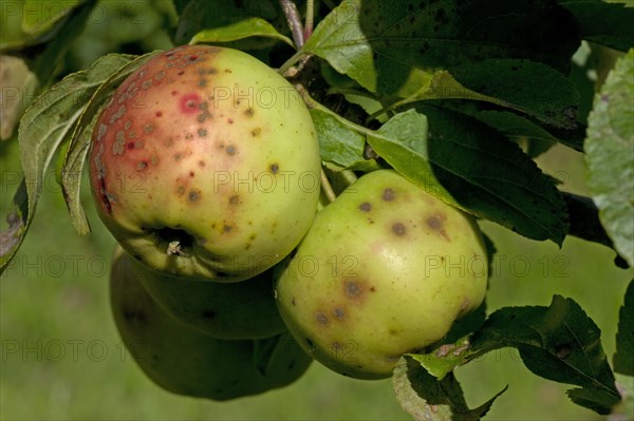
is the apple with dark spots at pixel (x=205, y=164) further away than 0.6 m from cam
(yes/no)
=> No
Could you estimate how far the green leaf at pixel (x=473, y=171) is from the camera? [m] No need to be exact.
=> Approximately 0.48 m
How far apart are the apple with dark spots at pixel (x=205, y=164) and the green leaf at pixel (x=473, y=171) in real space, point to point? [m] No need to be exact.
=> Approximately 0.09 m
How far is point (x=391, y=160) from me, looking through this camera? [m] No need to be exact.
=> Approximately 0.48 m
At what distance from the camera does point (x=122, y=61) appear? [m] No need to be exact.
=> Approximately 0.50 m
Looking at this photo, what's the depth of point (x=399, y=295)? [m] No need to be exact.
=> Approximately 0.47 m
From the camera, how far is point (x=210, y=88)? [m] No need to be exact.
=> Approximately 0.46 m
